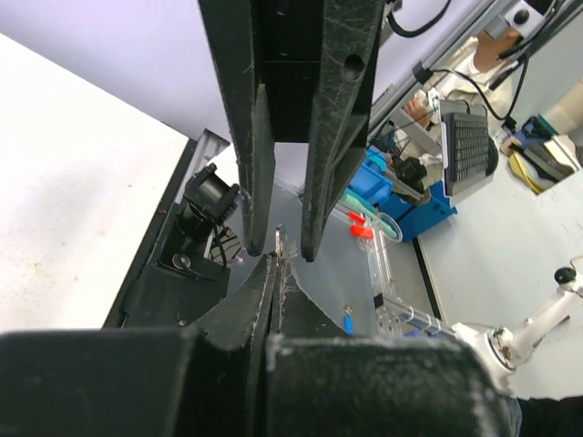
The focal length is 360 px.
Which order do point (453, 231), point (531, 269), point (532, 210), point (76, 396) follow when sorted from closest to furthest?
point (76, 396) < point (531, 269) < point (532, 210) < point (453, 231)

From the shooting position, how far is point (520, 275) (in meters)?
2.082

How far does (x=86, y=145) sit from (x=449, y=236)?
8.268 feet

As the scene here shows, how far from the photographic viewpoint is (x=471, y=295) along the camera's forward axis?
226.6 centimetres

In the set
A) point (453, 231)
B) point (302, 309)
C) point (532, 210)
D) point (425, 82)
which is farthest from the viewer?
point (453, 231)

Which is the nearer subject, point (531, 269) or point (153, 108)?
point (153, 108)

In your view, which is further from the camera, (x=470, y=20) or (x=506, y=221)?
(x=506, y=221)

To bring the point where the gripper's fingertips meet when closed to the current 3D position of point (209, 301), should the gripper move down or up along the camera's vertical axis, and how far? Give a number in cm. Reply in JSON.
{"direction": "down", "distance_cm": 11.1}

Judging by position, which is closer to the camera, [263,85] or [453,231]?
[263,85]

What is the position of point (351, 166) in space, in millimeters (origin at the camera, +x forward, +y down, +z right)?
(189, -30, 32)

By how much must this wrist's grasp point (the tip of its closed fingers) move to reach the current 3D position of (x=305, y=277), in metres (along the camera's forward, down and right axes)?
(0.607, 0.098, 0.039)

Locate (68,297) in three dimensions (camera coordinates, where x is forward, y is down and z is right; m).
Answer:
(0.460, 0.097, -0.287)

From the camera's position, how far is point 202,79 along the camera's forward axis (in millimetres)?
766

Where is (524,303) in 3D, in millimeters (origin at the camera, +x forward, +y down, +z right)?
(1993, 456, 1320)

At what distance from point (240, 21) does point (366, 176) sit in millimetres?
1012

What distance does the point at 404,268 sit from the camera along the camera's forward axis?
2.537 m

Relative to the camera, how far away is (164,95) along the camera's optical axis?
0.793 metres

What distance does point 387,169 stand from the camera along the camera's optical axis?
1.396 meters

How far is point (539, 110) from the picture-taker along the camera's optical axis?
2652mm

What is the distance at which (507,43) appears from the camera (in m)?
0.611

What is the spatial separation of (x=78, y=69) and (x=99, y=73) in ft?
0.142

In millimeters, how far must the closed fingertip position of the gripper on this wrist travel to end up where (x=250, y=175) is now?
39

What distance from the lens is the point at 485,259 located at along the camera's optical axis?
2.303 metres

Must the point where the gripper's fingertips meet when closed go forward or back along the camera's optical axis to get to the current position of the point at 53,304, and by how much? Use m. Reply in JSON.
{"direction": "forward", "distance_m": 0.295}

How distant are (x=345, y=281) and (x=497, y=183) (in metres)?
2.159

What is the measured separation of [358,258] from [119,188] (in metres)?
0.578

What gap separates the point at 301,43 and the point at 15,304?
46.1 centimetres
